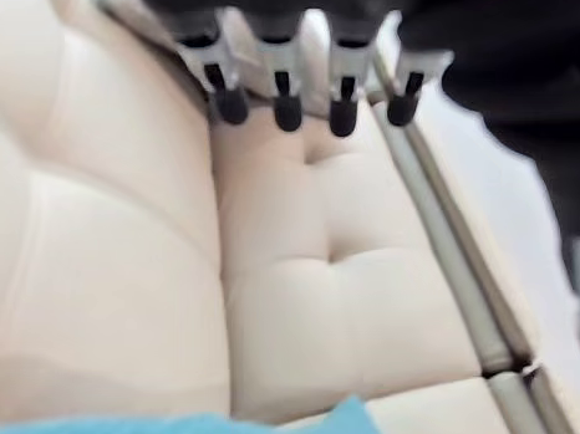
Query: I'm trying to tell which is farther from the camera, the spot at pixel [301, 307] or the spot at pixel [285, 16].
Result: The spot at pixel [301, 307].
Query: Guess how far the spot at pixel [240, 116] is from the lens. Use m.
Result: Approx. 0.167 metres.
Query: Tell me how far into the scene the spot at pixel [510, 9] sits, measured from the camera. Use m.
Result: Approx. 0.070 metres.
Query: what is distance between the spot at pixel [240, 116] and the spot at pixel [488, 81]
Use m.
Result: Approx. 0.106 metres.
Query: What distance separates the spot at pixel [505, 146] from the camera? Use m.
Result: Approx. 0.108 metres.
Query: I'd like the distance from the camera to the spot at pixel [456, 355]. Use m.
Result: Approx. 0.529 metres.
Query: Depth of the spot at pixel [488, 81] from the viewer? Use m.
Result: Approx. 0.089 metres.
